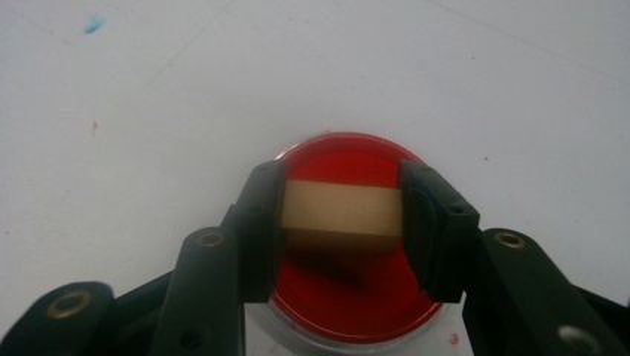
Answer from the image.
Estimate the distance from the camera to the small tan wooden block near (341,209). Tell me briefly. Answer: 3.4 in or so.
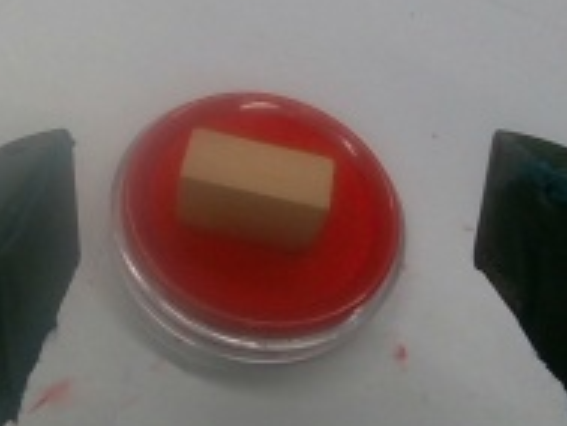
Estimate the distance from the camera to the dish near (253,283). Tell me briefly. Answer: 6.4 in or so.
